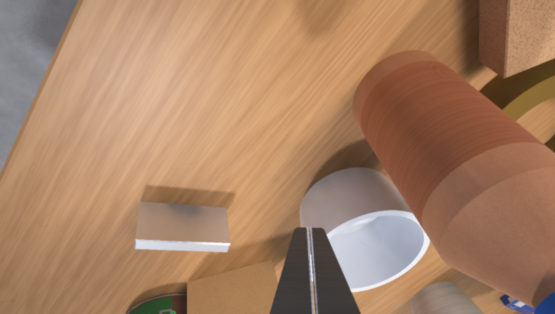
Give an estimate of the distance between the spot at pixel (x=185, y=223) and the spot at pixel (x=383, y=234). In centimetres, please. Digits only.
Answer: 15
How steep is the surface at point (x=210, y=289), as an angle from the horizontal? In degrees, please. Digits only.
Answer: 90
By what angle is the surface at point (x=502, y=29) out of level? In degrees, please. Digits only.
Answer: 89
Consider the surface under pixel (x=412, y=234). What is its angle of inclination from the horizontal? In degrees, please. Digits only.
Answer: 84
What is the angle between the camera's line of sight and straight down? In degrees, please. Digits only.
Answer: 40
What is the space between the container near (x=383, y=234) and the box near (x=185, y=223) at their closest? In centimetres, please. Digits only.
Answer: 5
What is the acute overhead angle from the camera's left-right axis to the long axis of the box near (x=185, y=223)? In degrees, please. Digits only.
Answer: 17
